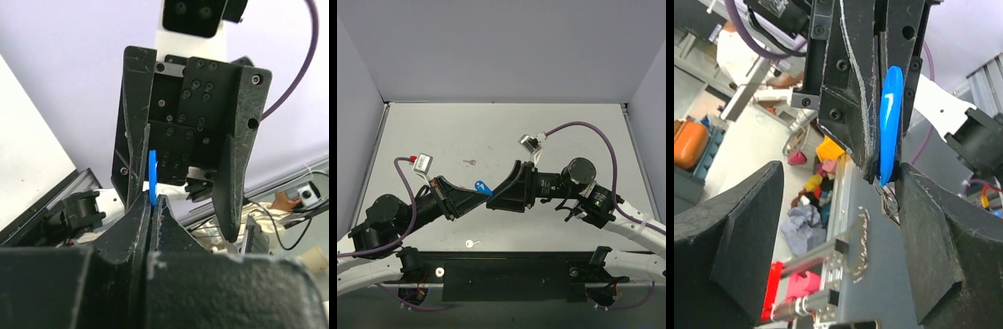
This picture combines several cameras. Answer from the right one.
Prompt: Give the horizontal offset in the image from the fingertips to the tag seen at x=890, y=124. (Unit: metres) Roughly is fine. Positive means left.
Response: -0.02

